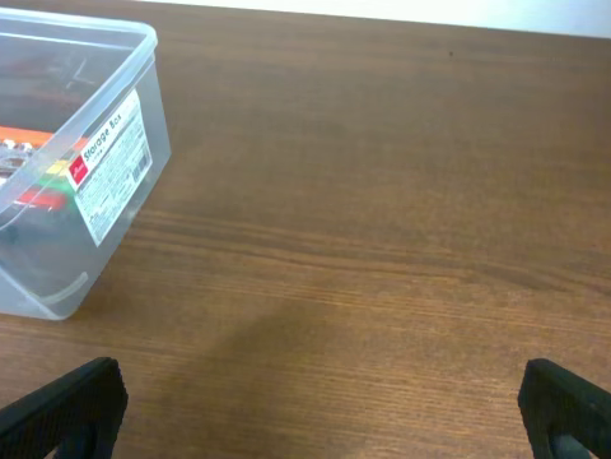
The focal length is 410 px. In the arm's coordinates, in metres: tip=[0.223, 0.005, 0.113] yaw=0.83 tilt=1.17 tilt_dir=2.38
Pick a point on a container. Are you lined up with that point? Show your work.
Container: at (37, 182)
Spot straight below the gripper: below the image
Offset right in the image ≈ -0.126 m
Offset up in the image ≈ 0.099 m
Image right, in the arm's axes = (cos(yaw), sin(yaw)) = (cos(0.83), sin(0.83)) = (0.675, 0.738)
Image up, in the arm's axes = (-sin(yaw), cos(yaw)) = (-0.738, 0.675)
Move = offset right × image right + offset up × image up = -0.126 × (0.675, 0.738) + 0.099 × (-0.738, 0.675) = (-0.158, -0.026) m
Goal = tip + move = (0.223, 0.005) + (-0.158, -0.026) = (0.065, -0.021) m
Length of the move = √((-0.158)² + (-0.026)²) = 0.160 m
Lined up (within 0.02 m)? 0.160 ≥ 0.02, so no
